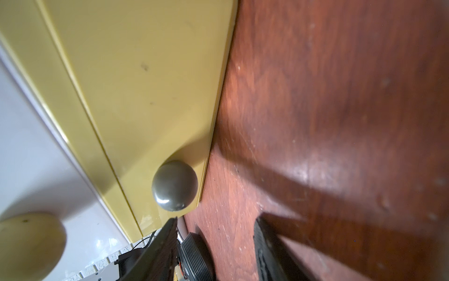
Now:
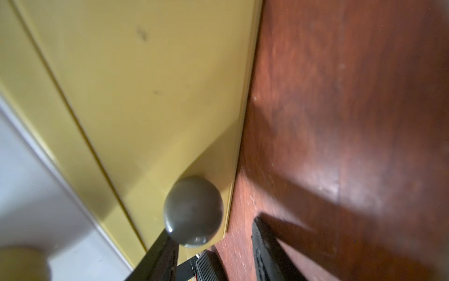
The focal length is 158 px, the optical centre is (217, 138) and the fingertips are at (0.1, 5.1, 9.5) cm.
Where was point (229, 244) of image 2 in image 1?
[213, 220]
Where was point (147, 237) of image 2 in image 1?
[136, 207]
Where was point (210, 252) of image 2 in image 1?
[194, 234]
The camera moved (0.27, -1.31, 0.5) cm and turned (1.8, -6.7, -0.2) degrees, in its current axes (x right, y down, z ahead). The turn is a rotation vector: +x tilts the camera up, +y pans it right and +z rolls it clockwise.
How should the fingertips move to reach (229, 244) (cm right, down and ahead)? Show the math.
In image 1: (213, 220)
Lens distortion: small
Corrected for the turn = (213, 220) rotated by (-1.8, 6.7, 0.2) degrees = (231, 227)
Parallax in y = 227 − 244 = -17 px
Pixels from centre = 227 − 138 = 89 px
Depth = (focal length × move down − pixels from centre × move ahead) ÷ parallax = (158 × (-1.31) − 89 × 0.5) ÷ (-17) = (-206.98 − 44.5) ÷ (-17) = -251.48 ÷ (-17) = 14.8 cm
Right of the camera ≈ 1.1 cm
Down from the camera ≈ 9.3 cm
Offset = (right, down, depth) − fingertips = (1.1, 9.3, 14.8) − (0.1, 5.1, 9.5) = (1.0, 4.2, 5.3) cm
Would closing now pinch that exact spot? no
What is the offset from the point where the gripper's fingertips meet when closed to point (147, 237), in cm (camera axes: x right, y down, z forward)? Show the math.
In image 1: (136, 207)
Lens distortion: small
Corrected for the turn = (136, 207) rotated by (-1.8, 6.7, 0.2) degrees = (157, 209)
Parallax in y = 209 − 237 = -28 px
Pixels from centre = 209 − 138 = 71 px
Depth = (focal length × move down − pixels from centre × move ahead) ÷ parallax = (158 × (-1.31) − 71 × 0.5) ÷ (-28) = (-206.98 − 35.5) ÷ (-28) = -242.48 ÷ (-28) = 8.7 cm
Right of the camera ≈ -3.8 cm
Down from the camera ≈ 5.1 cm
Offset = (right, down, depth) − fingertips = (-3.8, 5.1, 8.7) − (0.1, 5.1, 9.5) = (-3.9, 0.0, -0.8) cm
Would closing now pinch that exact spot? maybe
